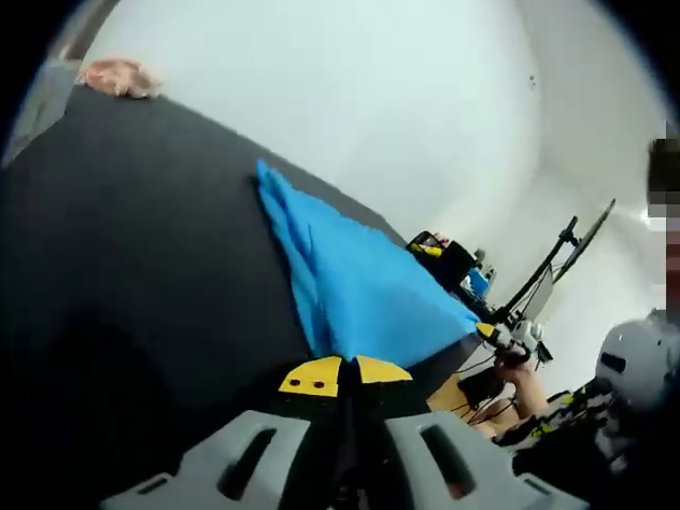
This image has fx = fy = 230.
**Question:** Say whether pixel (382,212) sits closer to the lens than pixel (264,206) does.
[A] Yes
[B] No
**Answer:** B

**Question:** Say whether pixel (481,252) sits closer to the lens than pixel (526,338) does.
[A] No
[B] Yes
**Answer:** A

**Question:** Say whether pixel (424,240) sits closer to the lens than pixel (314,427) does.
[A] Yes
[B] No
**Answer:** B

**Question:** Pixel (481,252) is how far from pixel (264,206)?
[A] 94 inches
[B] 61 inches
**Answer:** A

